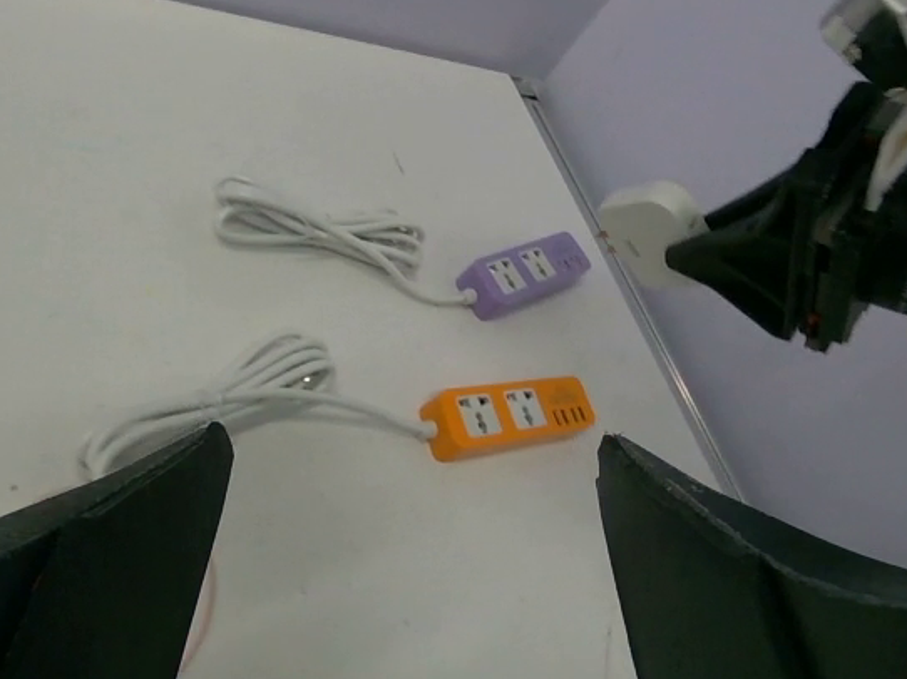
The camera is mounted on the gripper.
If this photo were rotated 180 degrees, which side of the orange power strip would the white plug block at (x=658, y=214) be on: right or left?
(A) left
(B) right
A
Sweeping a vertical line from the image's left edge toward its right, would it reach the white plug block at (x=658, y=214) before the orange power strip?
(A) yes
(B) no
B
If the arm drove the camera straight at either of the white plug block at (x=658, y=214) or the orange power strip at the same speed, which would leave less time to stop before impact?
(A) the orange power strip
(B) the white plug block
B
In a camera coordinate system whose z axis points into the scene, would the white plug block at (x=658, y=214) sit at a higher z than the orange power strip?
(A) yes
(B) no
B
